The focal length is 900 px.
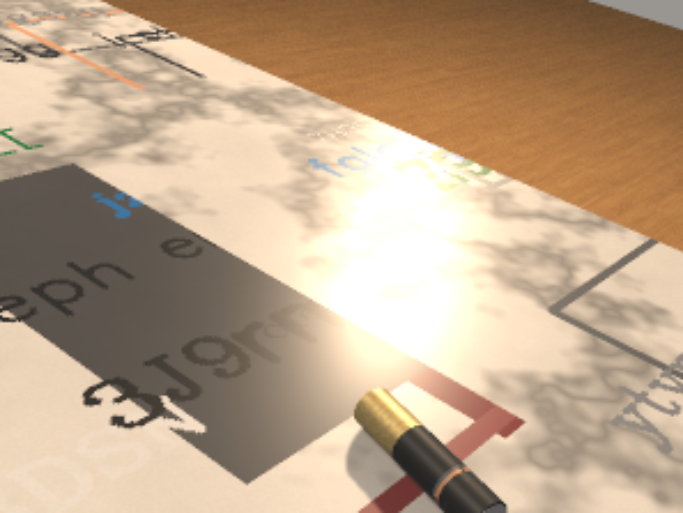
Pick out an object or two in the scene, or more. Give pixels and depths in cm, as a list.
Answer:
- battery (431, 465): 19.3 cm

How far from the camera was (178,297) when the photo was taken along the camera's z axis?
10.18 inches

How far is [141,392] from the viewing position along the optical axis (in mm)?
220

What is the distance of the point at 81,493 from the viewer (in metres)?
0.19

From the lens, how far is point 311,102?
16.32 inches
